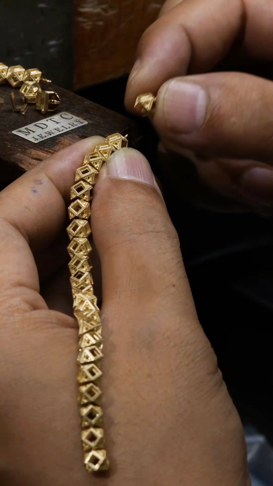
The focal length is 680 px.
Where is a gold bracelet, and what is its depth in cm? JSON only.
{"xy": [88, 303], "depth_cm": 19.6}
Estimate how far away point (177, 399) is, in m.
0.182
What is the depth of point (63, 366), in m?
0.182
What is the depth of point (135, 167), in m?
0.213
